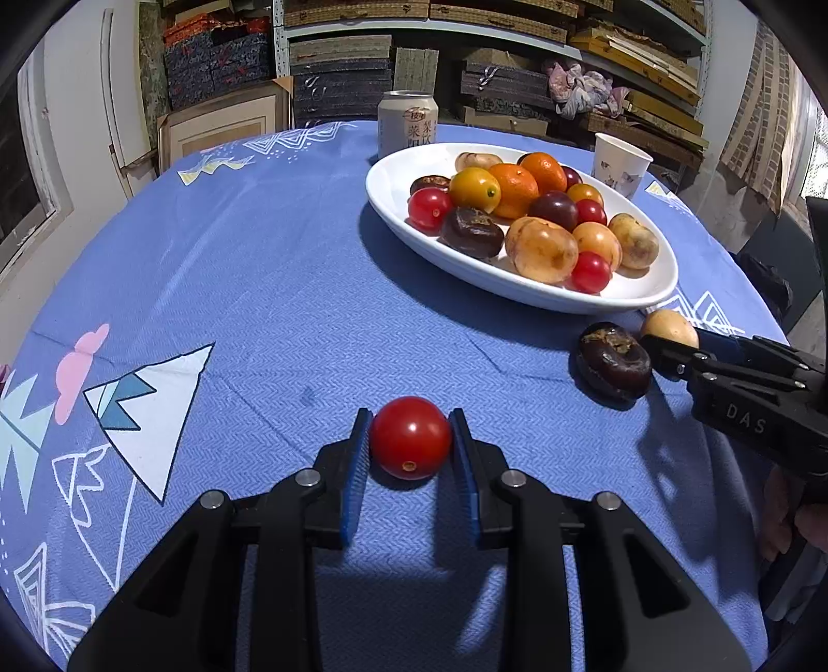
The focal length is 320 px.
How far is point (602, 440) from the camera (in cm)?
12.5
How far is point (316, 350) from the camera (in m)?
0.154
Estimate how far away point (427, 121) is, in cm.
27.1
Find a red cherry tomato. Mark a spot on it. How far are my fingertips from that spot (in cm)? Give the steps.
Where the fingertips would meet: at (408, 422), depth ≈ 13.1 cm
Red cherry tomato: at (410, 439), depth ≈ 10.1 cm
Forward = object depth − fingertip depth = 10.1 − 13.1 = -3.0 cm
Right of the fingertips ≈ 0.1 cm
Down from the fingertips ≈ -0.2 cm
Straight-line distance = √(forward² + right² + down²) = √((-3.0)² + 0.1² + (-0.2)²) = 3.0 cm
